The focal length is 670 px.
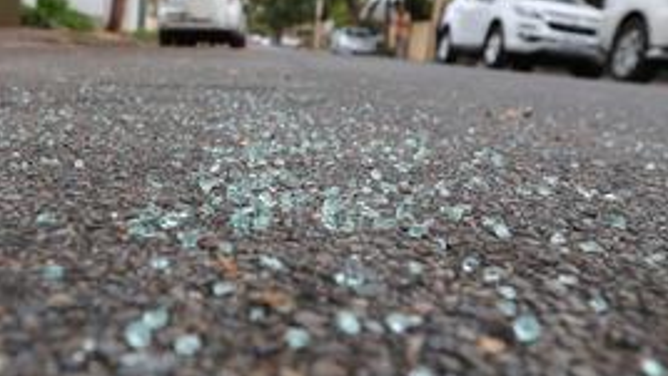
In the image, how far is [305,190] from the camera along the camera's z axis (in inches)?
53.5

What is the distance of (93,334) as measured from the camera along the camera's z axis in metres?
0.65

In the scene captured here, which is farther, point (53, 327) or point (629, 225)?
point (629, 225)

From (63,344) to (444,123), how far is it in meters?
2.20

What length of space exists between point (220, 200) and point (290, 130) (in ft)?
3.26

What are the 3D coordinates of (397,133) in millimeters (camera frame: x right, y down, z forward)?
(193, -190, 2297)

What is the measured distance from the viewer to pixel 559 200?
147 cm

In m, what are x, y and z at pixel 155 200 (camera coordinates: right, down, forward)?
(-0.32, 0.02, 1.17)

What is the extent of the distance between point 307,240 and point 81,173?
0.57 meters

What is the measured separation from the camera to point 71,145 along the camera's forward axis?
161cm

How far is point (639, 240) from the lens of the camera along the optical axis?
1.22m

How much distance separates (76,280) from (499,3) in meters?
10.0

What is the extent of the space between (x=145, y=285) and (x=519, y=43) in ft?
31.4

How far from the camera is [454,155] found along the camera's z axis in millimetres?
1927

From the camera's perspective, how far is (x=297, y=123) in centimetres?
239

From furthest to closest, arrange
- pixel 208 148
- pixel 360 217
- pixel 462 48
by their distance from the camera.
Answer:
pixel 462 48 > pixel 208 148 > pixel 360 217

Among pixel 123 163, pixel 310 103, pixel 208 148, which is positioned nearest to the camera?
pixel 123 163

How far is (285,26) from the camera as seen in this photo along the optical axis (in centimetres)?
6363

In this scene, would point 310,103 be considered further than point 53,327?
Yes

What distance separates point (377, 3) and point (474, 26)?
3043cm

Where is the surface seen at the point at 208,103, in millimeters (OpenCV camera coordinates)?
(-551, -367, 2809)

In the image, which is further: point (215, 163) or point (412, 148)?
point (412, 148)

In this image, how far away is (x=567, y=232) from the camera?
122 centimetres
